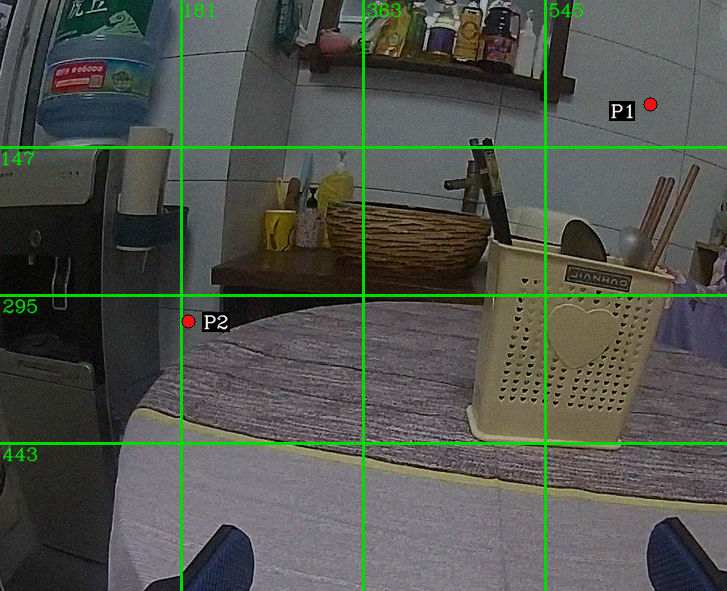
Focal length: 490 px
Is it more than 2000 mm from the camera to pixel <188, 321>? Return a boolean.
False
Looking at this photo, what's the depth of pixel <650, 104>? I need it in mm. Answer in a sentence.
Its depth is about 1242 mm.
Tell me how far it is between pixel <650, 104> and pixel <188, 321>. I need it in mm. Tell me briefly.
roughly 1430 mm
